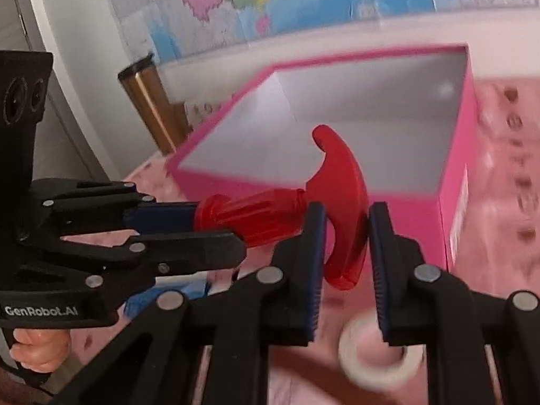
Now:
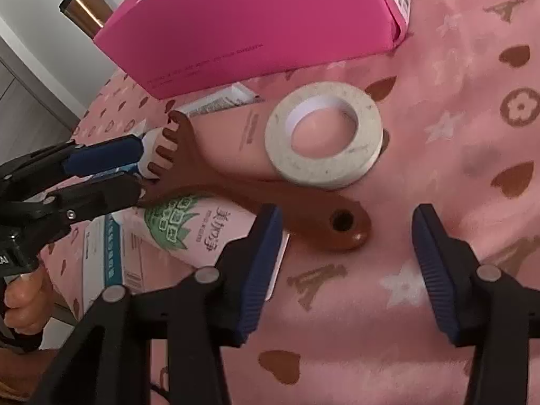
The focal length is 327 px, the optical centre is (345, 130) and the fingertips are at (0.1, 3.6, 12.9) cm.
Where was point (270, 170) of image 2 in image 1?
[337, 367]
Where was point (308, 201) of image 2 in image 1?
[364, 397]
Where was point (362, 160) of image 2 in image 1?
[405, 376]
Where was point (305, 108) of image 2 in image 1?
[371, 330]
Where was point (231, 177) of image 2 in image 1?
[306, 365]
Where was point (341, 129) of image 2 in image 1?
[392, 348]
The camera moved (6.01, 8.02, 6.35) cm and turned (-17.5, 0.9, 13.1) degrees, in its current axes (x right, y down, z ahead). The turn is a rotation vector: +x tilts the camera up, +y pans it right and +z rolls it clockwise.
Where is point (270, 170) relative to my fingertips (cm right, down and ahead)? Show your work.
Match in image 1: (337, 367)
Lens distortion: too large to triangulate
Depth: about 16.2 cm
Right of the camera = (x - centre x) * depth / focal length = (270 - 345) * 16.2 / 327 = -3.7 cm
Down from the camera = (y - centre y) * depth / focal length = (170 - 130) * 16.2 / 327 = 2.0 cm
Offset = (right, down, depth) - fingertips = (-3.7, 2.0, 16.2) - (0.1, 3.6, 12.9) = (-3.8, -1.6, 3.3) cm
Is that point where the fingertips would close? no
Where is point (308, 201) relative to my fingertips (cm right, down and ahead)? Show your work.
Match in image 1: (364, 397)
Lens distortion: too large to triangulate
Depth: about 13.8 cm
Right of the camera = (x - centre x) * depth / focal length = (308 - 345) * 13.8 / 327 = -1.6 cm
Down from the camera = (y - centre y) * depth / focal length = (201 - 130) * 13.8 / 327 = 3.0 cm
Offset = (right, down, depth) - fingertips = (-1.6, 3.0, 13.8) - (0.1, 3.6, 12.9) = (-1.7, -0.6, 0.9) cm
Is that point where the fingertips would close? maybe
